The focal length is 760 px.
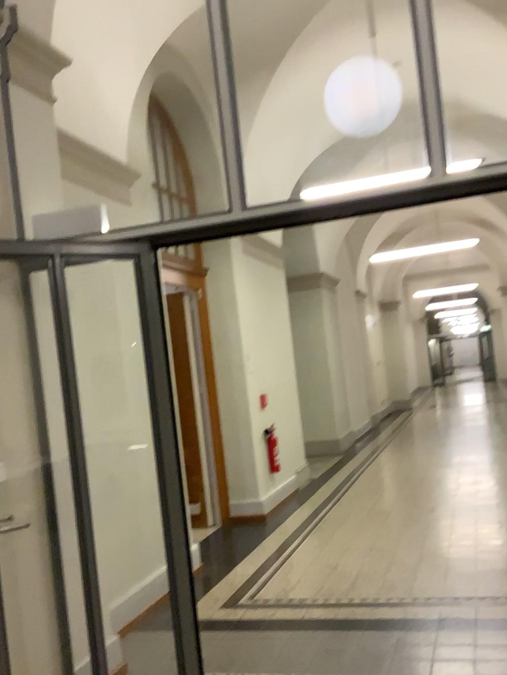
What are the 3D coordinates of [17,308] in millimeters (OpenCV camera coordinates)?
(-1041, -128, 3355)

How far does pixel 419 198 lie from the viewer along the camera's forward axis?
10.1ft

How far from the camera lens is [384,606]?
4459mm

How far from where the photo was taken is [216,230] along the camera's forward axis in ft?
10.2

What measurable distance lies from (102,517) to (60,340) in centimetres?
186

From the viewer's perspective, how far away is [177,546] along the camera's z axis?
3204mm

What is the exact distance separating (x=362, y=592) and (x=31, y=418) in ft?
8.10

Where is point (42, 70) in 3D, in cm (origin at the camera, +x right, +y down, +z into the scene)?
(-107, -135, 389)

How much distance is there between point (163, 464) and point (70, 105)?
257 cm

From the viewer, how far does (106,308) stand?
13.3 feet

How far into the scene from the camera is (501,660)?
3594 mm

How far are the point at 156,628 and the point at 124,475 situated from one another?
3.09ft

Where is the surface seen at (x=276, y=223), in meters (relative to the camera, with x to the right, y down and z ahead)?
(0.10, -0.48, 3.20)

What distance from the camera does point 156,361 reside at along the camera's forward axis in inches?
127

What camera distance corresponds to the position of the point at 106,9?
5.03m

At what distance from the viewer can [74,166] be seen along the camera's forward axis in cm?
473
